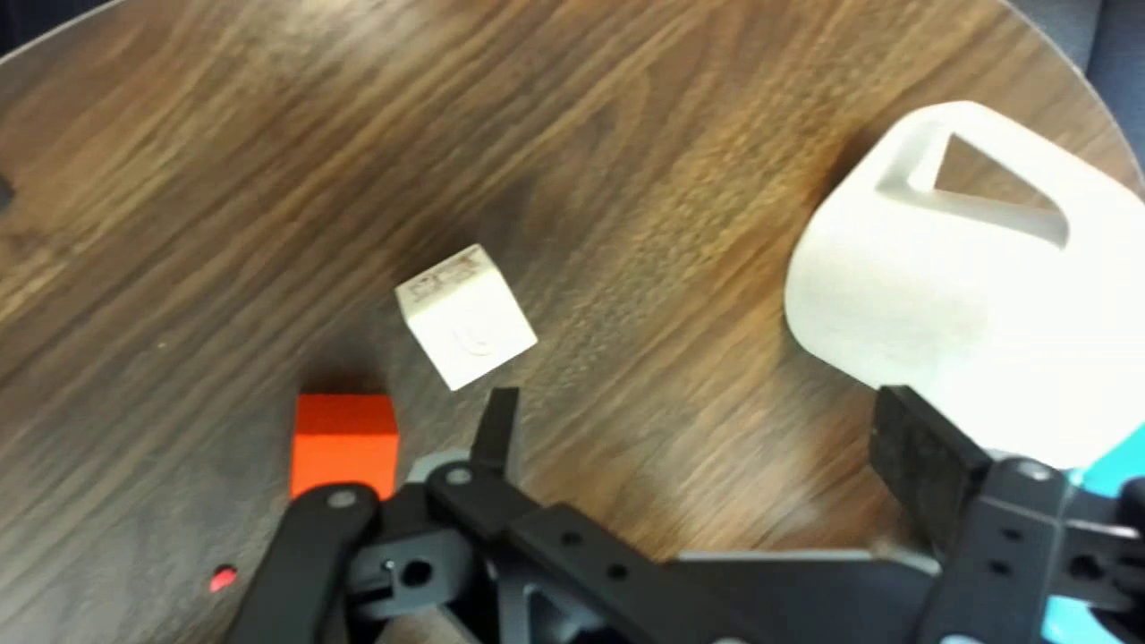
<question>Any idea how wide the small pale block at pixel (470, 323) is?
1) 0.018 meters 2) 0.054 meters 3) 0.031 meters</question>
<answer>3</answer>
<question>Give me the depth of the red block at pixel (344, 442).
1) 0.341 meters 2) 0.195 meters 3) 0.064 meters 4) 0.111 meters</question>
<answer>2</answer>
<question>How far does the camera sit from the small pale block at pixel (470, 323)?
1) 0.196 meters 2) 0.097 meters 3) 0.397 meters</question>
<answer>1</answer>
